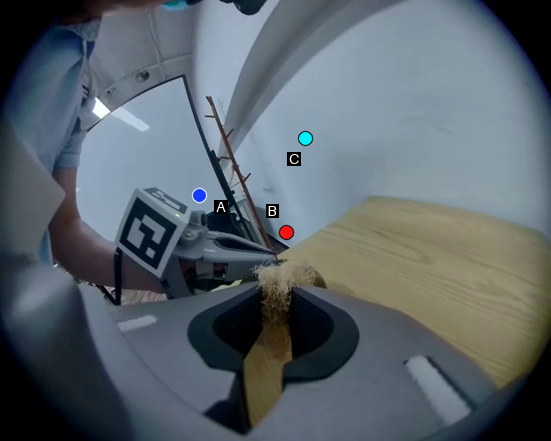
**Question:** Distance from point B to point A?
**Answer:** 88cm

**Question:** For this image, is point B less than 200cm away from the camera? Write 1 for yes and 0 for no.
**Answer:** 1

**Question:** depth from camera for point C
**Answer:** 54cm

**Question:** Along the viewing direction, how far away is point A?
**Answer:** 61cm

